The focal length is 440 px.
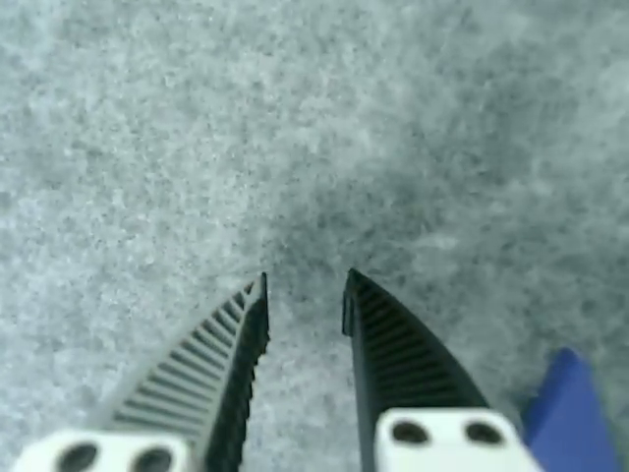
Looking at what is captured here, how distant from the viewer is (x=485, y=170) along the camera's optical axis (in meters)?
0.12

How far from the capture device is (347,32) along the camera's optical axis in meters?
0.12

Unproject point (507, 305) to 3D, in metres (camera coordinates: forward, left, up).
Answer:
(0.123, -0.053, -0.018)

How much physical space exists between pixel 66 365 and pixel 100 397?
0.049 feet

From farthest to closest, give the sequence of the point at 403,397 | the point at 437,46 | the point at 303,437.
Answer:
the point at 303,437 → the point at 437,46 → the point at 403,397

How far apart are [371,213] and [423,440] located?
64 mm

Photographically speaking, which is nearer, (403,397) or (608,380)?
(403,397)

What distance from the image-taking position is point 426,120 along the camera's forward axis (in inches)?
4.61

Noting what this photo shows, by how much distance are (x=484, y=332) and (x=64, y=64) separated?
140mm

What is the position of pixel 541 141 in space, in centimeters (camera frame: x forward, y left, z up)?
(11.5, -5.9, 2.6)

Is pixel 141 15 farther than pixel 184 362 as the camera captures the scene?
Yes

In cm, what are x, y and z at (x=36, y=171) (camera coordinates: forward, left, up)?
(13.2, 8.2, 2.0)

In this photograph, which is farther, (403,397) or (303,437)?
(303,437)

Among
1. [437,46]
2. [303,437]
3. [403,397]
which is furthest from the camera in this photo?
[303,437]

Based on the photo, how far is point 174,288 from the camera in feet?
0.44

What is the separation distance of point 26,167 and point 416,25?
4.63 inches

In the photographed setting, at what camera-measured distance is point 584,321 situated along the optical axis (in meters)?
0.12

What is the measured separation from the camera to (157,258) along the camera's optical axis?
0.13m

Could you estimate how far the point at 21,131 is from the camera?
0.13 metres

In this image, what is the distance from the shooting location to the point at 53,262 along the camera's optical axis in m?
0.14

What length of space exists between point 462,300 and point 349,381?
0.132ft

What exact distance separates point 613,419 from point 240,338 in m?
0.11

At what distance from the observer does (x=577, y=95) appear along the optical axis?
113 millimetres
